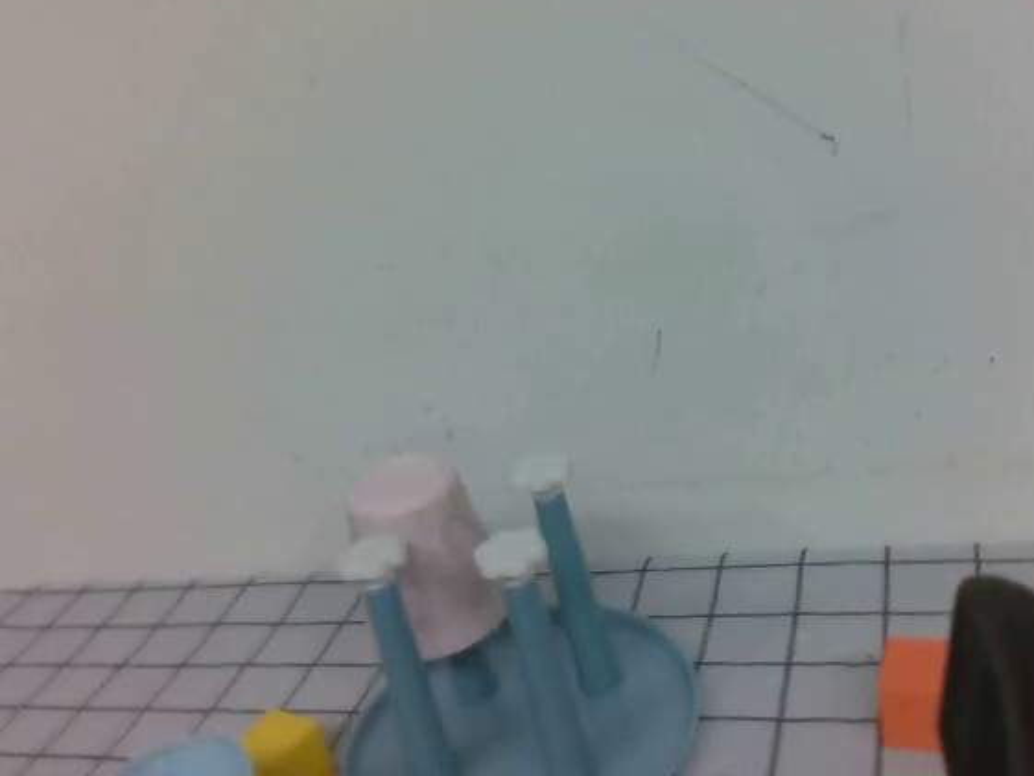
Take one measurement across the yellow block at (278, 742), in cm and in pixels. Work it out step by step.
Actual span ≈ 4.2 cm
Edge pixels: (242, 742), (327, 742)
Span in the image = 327 − 242 = 85 px
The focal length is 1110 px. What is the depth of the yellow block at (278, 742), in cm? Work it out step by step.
Depth = focal length × actual span ÷ span in the image = 1110 × 4.2 ÷ 85 = 54.8 cm
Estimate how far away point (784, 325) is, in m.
0.62
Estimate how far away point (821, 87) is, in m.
0.56
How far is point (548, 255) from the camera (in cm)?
63.3
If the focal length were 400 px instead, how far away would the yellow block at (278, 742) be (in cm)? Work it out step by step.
Depth = focal length × actual span ÷ span in the image = 400 × 4.2 ÷ 85 = 19.8 cm
